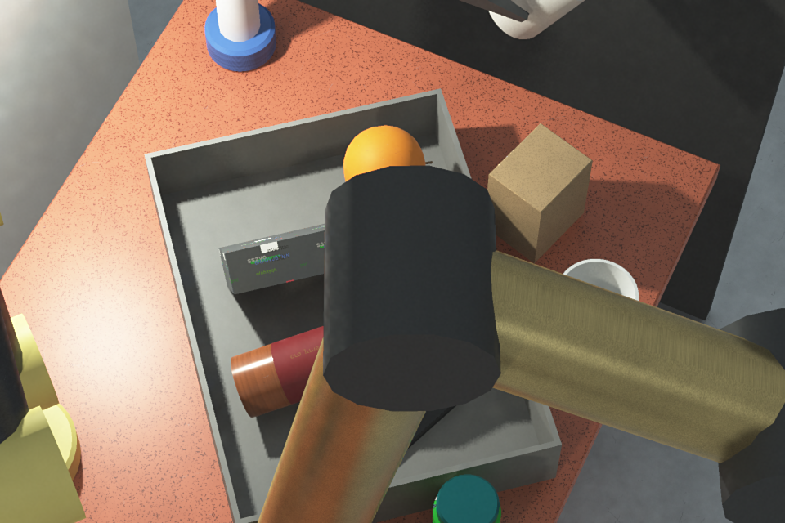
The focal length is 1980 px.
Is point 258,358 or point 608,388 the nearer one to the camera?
point 608,388

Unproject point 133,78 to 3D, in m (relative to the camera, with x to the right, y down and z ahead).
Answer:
(-0.269, -0.190, 2.066)

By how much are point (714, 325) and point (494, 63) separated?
527mm

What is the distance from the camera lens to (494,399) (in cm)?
188.4

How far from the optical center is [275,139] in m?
1.961

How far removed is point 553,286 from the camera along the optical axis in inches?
46.28

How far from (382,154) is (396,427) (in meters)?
0.649

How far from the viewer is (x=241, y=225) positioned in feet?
6.484

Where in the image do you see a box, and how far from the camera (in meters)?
(539, 192), 1.884 meters

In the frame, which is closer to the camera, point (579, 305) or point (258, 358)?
point (579, 305)

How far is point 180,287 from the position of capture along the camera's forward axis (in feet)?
6.102

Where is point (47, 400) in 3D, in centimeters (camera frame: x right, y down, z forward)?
(-29.5, 11.9, 169.4)

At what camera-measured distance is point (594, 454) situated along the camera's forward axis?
101.67 inches

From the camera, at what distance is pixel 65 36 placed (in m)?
2.173

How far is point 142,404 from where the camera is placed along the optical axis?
6.177 ft

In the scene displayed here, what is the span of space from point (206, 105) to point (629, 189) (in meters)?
0.443

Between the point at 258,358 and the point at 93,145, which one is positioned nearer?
the point at 258,358

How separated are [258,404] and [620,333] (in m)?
0.708
